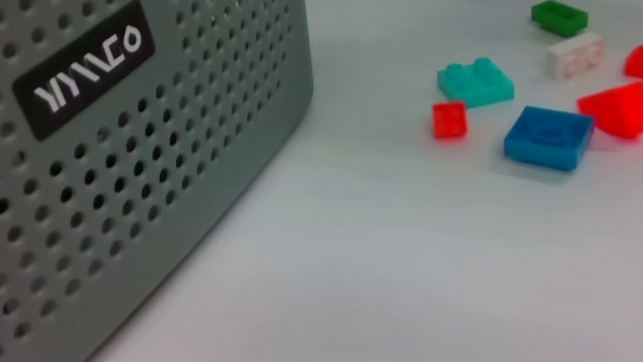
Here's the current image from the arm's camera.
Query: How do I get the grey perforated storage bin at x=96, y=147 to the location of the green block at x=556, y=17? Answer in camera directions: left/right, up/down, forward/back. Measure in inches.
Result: Right 8.5 in; up 2.6 in; forward 7.6 in.
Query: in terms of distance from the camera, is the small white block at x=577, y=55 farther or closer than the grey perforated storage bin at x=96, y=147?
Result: Farther.
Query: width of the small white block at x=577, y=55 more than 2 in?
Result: No.
